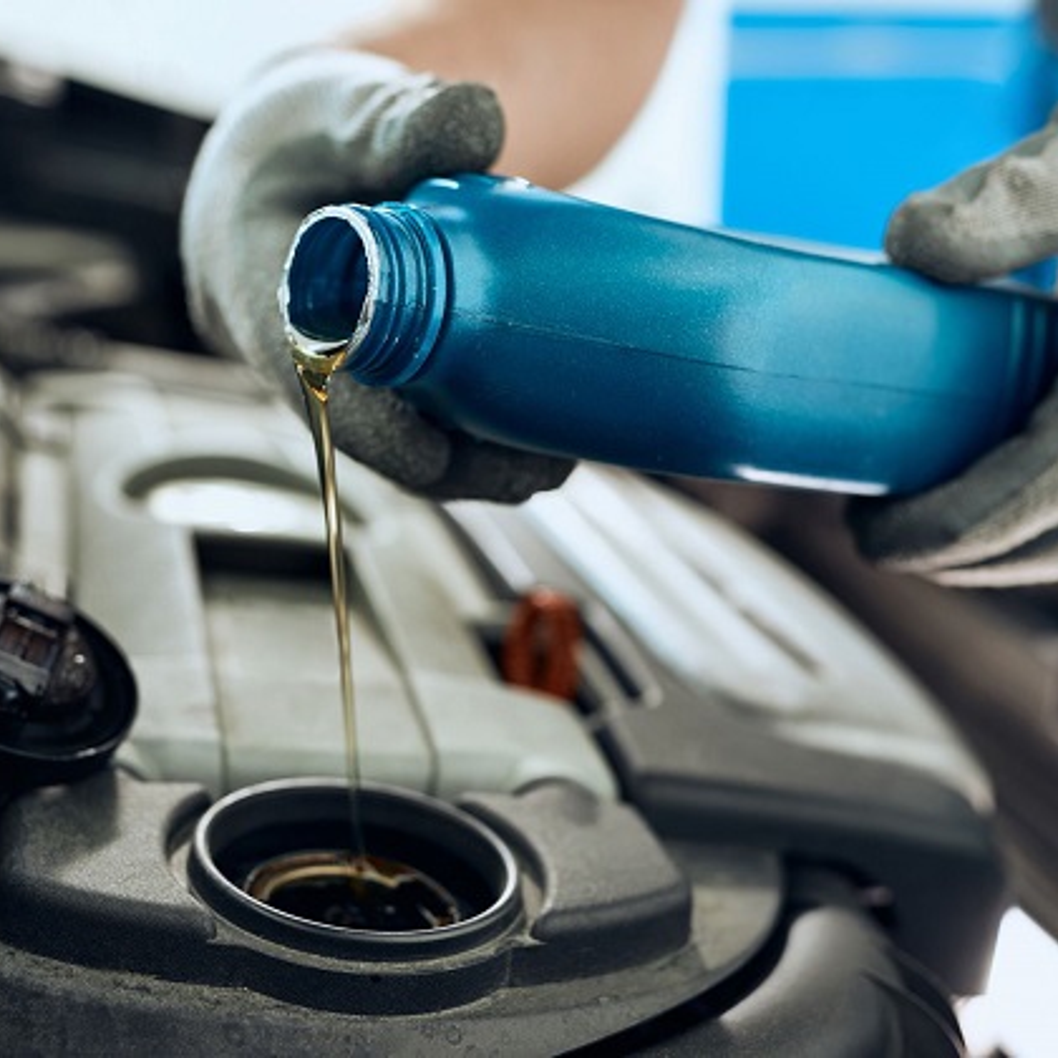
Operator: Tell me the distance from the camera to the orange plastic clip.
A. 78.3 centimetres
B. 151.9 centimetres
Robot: A
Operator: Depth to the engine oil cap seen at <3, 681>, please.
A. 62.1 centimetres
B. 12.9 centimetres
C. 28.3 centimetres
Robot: A
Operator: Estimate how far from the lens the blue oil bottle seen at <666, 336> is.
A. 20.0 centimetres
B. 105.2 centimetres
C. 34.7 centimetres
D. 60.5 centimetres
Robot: D
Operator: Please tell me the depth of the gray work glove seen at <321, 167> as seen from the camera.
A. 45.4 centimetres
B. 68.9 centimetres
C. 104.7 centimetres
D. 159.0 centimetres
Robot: B
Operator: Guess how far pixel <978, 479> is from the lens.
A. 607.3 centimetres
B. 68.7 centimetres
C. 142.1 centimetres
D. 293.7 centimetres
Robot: B
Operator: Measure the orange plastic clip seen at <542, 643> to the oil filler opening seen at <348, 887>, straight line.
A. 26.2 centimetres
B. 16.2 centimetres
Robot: B
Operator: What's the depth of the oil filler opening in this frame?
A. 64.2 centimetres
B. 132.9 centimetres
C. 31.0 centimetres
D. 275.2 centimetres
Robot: A
